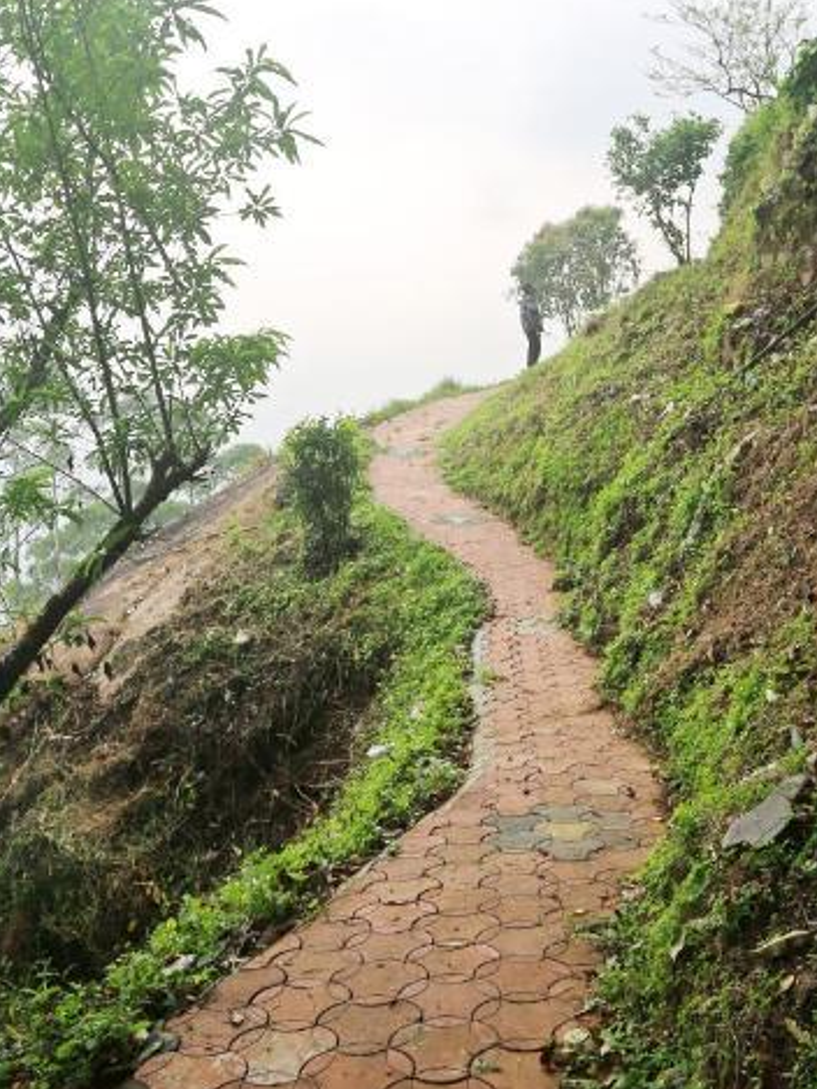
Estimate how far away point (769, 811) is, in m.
3.440
